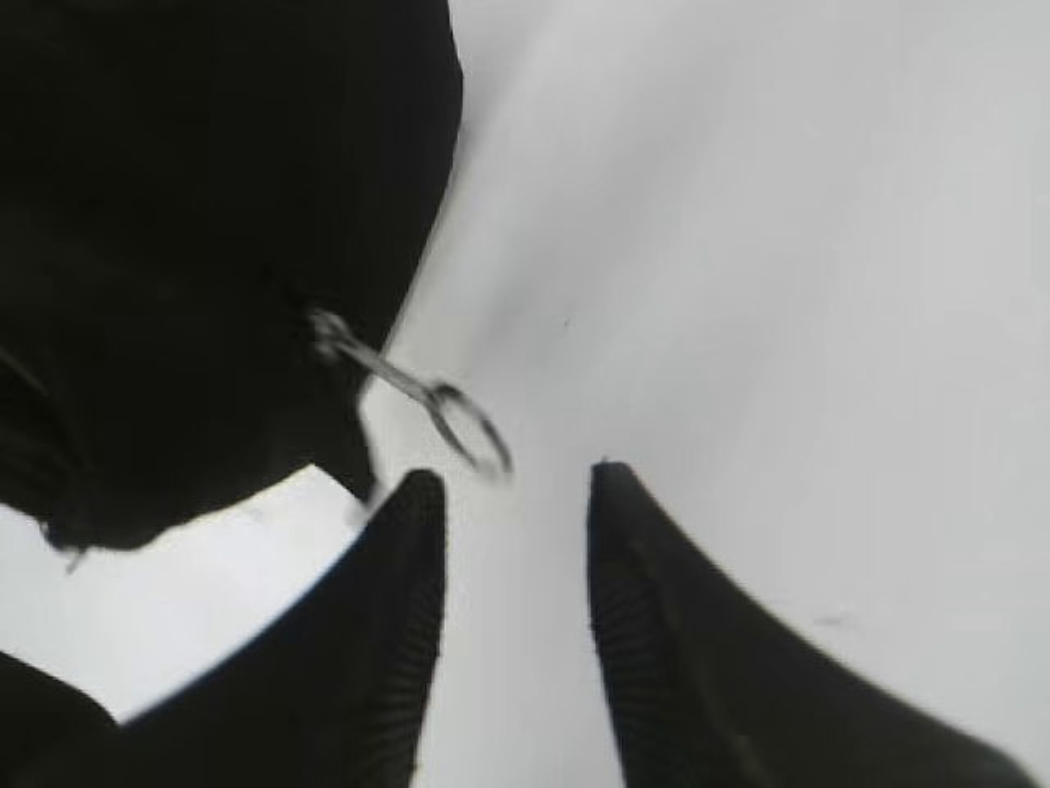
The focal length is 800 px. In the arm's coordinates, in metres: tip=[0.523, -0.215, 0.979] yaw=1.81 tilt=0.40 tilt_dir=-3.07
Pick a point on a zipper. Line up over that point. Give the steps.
Zipper: at (410, 391)
Where the gripper would land: (477, 412)
Gap right in the picture ≈ -0.025 m
Gap up in the picture ≈ 0.008 m
Picture right, in the arm's axes = (cos(yaw), sin(yaw)) = (cos(1.81), sin(1.81)) = (-0.237, 0.972)
Picture up, in the arm's axes = (-sin(yaw), cos(yaw)) = (-0.972, -0.237)
Move = gap right × picture right + gap up × picture up = -0.025 × (-0.237, 0.972) + 0.008 × (-0.972, -0.237) = (-0.002, -0.026) m
Goal = tip + move = (0.523, -0.215) + (-0.002, -0.026) = (0.521, -0.241) m
Length of the move = √((-0.002)² + (-0.026)²) = 0.026 m
Lined up to begin with (within 0.02 m)? 0.026 ≥ 0.02, so no
